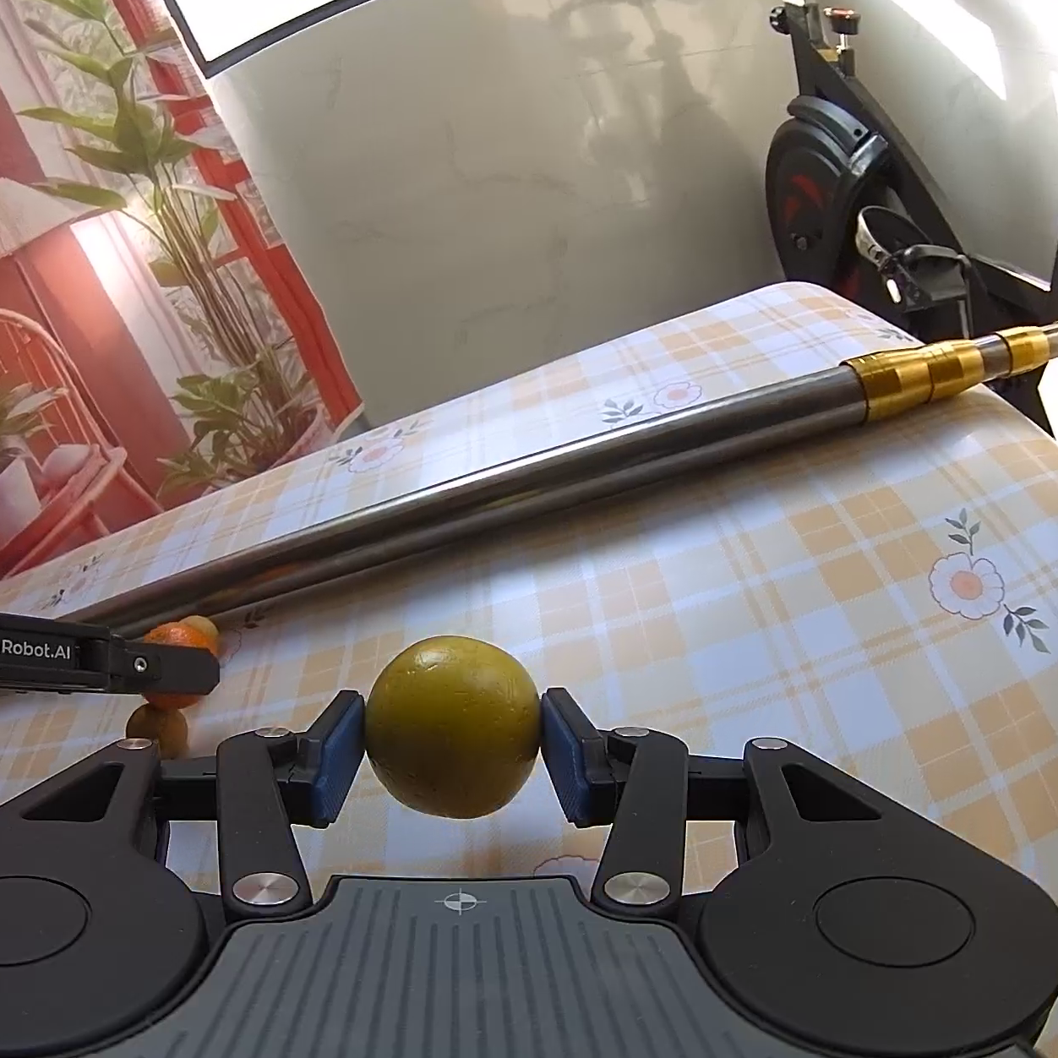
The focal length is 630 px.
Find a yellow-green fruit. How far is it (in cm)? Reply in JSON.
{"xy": [451, 739], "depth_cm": 12.0}
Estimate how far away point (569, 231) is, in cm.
116.1
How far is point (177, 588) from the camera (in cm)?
30.7
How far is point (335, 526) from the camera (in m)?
0.284
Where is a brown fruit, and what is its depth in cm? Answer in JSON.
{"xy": [156, 723], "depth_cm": 24.1}
